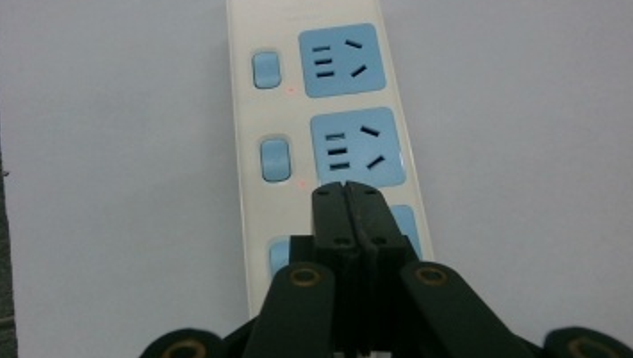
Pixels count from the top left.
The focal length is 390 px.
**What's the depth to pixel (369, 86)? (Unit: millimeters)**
165mm

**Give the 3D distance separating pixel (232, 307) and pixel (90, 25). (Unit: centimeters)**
17.3cm

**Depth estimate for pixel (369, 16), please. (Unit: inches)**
6.9in

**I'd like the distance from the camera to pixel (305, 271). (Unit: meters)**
0.073m

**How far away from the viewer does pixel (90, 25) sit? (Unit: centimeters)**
21.4cm

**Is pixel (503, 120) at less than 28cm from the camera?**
yes

